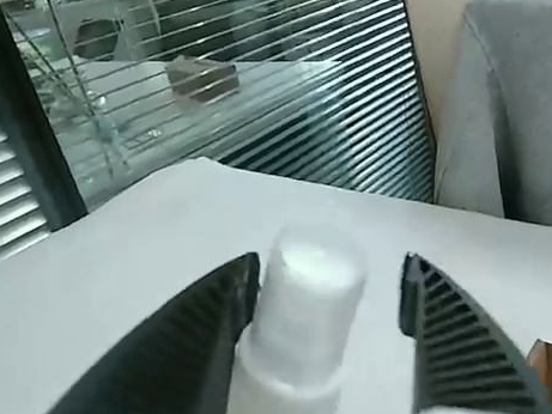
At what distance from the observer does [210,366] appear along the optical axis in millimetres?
97

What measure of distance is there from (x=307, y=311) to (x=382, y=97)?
1.021 meters

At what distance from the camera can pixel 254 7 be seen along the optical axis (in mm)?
825

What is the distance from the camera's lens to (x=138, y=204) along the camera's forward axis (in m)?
0.686

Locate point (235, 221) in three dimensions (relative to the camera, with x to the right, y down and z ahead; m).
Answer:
(-0.044, 0.016, 0.590)

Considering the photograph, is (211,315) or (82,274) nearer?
(211,315)

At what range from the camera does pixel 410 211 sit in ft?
1.738

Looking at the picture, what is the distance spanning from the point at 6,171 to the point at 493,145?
513 millimetres

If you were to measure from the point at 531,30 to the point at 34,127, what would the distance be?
1.676 feet

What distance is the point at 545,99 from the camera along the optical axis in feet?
1.396

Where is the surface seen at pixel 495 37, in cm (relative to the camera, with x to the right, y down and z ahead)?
(18.0, -13.9, 43.2)

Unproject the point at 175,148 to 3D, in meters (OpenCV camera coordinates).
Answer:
(-0.144, -0.084, 0.786)

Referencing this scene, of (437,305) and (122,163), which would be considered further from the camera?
(122,163)

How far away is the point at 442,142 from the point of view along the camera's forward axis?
53.0 centimetres

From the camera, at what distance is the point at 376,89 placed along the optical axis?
1.074 metres

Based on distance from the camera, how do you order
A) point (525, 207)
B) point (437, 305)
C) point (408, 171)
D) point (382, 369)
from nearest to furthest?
1. point (437, 305)
2. point (382, 369)
3. point (525, 207)
4. point (408, 171)

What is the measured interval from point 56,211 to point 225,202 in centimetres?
19.9

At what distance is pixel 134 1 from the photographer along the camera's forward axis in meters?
0.698

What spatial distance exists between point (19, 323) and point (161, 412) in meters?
0.479

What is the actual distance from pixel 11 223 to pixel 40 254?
1.97 inches

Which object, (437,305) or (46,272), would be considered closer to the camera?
(437,305)

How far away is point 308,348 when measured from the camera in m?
0.125

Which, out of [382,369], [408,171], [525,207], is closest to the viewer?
[382,369]
